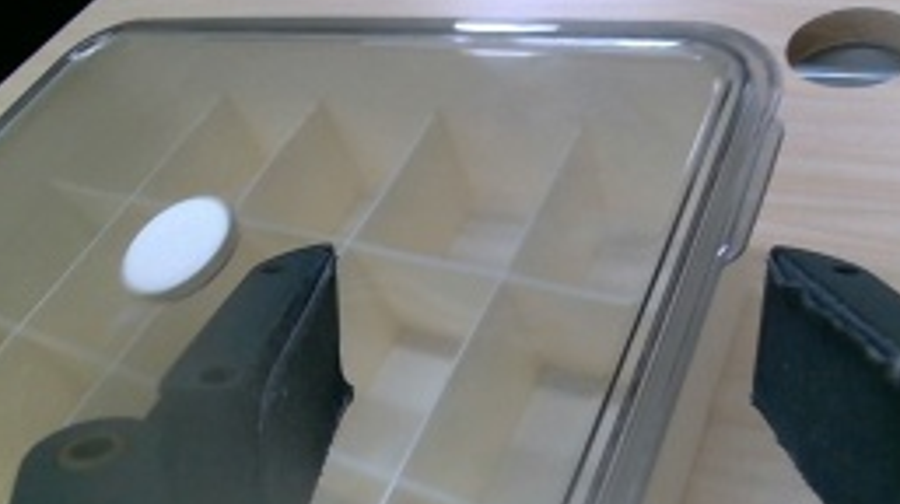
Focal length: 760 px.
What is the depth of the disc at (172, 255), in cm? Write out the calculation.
True size ≈ 3.5 cm
Edges: (136, 292), (225, 203)
Apparent size = √((225 - 136)² + (292 - 203)²) = 126 px
Distance = focal length × true size / apparent size = 760 × 3.5 / 126 = 21.1 cm
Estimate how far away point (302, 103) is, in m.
0.30
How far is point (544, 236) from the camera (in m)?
0.24
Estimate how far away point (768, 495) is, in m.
0.20
